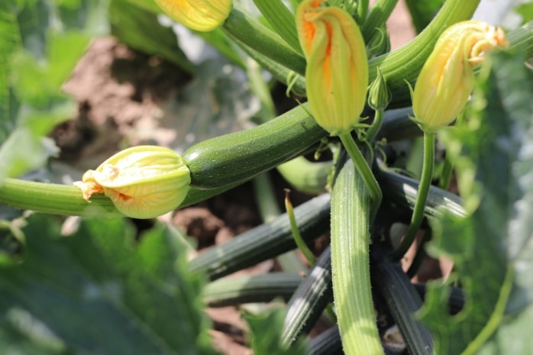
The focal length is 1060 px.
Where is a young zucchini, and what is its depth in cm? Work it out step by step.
Position in the image: (251, 150)
Opposite edges: (192, 172), (317, 125)
Size in pixels = √((317 - 192)² + (172 - 125)²) = 134 px
Actual size ≈ 10.5 cm
Distance = focal length · actual size / size in pixels = 1060 · 10.5 / 134 = 83.1 cm
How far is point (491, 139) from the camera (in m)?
0.631
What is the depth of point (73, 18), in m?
0.664
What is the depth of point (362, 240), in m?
0.793
